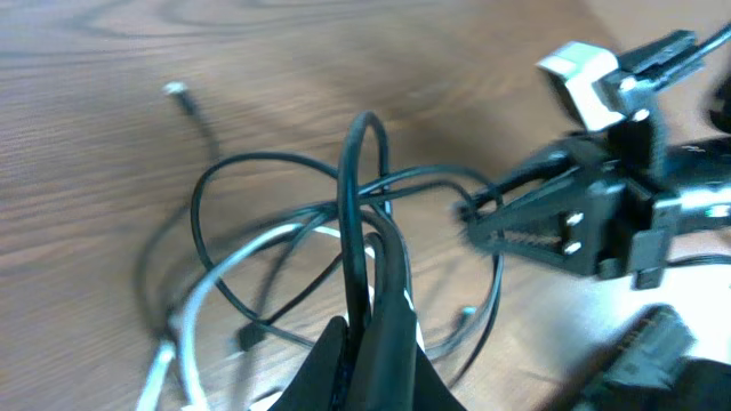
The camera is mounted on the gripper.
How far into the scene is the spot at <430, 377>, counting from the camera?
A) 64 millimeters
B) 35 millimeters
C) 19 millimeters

A

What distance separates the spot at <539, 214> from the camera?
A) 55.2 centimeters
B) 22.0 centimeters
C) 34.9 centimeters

B

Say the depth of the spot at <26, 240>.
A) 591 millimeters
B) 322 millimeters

B

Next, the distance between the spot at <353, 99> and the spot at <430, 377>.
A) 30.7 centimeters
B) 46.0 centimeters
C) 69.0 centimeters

B

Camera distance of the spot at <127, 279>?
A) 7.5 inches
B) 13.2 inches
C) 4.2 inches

B

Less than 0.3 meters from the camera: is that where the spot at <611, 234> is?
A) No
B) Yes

B

